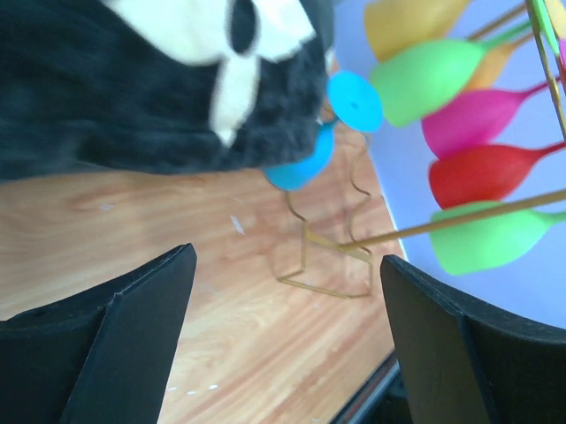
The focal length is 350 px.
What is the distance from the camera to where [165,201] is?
1.258ft

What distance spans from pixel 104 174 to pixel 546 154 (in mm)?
467

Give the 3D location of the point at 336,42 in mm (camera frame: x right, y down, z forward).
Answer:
(110, -397, 790)

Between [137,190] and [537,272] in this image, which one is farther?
[537,272]

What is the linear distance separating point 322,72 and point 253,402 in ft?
1.195

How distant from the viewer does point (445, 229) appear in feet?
1.303

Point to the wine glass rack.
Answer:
(424,228)

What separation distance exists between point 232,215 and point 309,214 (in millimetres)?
147

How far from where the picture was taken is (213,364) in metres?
0.375

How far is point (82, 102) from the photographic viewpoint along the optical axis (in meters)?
0.187

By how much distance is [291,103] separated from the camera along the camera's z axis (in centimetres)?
30.4

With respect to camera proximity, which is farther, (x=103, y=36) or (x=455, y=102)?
(x=455, y=102)

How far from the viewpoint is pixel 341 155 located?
0.646 m

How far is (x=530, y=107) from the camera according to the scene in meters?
0.583

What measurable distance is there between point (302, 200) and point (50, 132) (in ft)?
1.256

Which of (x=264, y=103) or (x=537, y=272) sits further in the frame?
(x=537, y=272)

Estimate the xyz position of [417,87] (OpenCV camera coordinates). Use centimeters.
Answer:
(14.1, -14.0, 37.4)

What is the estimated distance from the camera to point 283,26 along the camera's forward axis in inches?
9.93
